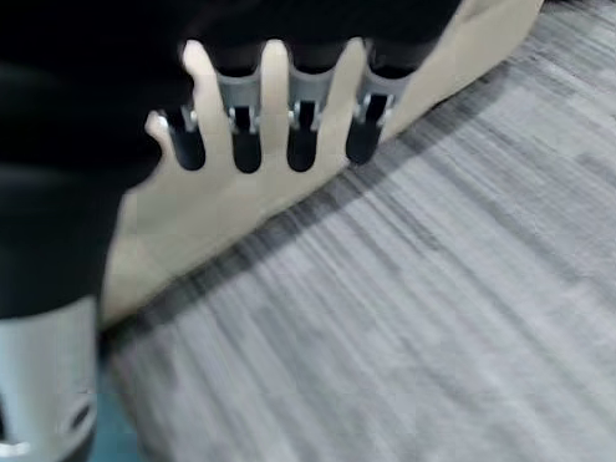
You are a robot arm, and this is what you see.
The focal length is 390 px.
Input: How distant is the surface at [203, 229] from the surface at [553, 457], in centimetres? Round it.
Output: 51cm
Input: How distant is the surface at [304, 117] from the surface at [194, 207], in centimetres? Round it.
Output: 37cm
Input: How distant is the surface at [575, 226] from the surface at [484, 72], in centimetres? Round it.
Output: 30cm
